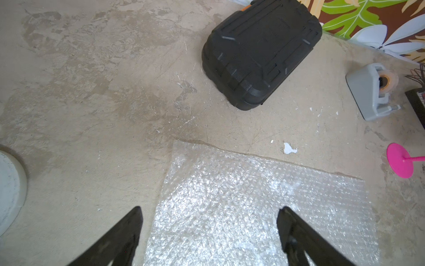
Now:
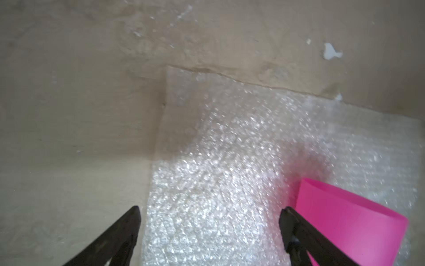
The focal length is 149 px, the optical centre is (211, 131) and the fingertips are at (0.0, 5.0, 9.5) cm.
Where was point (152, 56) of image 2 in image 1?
[165, 145]
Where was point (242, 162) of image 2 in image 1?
[223, 210]
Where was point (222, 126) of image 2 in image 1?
[208, 181]
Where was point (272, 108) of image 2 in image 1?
[245, 168]
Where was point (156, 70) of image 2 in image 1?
[165, 154]
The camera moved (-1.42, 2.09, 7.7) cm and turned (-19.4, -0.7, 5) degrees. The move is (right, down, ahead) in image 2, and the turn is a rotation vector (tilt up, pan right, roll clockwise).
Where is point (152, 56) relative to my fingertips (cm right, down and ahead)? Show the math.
In image 1: (165, 145)
Lens distortion: small, but non-square pixels can throw off triangulation
Depth ≈ 15.9 cm
Right of the camera ≈ -6.3 cm
Down from the camera ≈ -7.4 cm
Offset = (right, down, depth) − fingertips = (-6.3, -7.4, 15.9) − (0.0, 5.0, 9.5) = (-6.3, -12.4, 6.4) cm
If I closed now, would that point be between the fingertips? no
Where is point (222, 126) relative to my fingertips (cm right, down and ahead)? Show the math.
In image 1: (208, 181)
Lens distortion: small, but non-square pixels can throw off triangulation
Depth ≈ 17.6 cm
Right of the camera = (x − centre x) × depth ÷ focal length = (222 − 211) × 17.6 ÷ 149 = 1.3 cm
Down from the camera = (y − centre y) × depth ÷ focal length = (126 − 131) × 17.6 ÷ 149 = -0.6 cm
Offset = (right, down, depth) − fingertips = (1.3, -0.6, 17.6) − (0.0, 5.0, 9.5) = (1.3, -5.6, 8.1) cm
If I closed now, would that point be between the fingertips? no
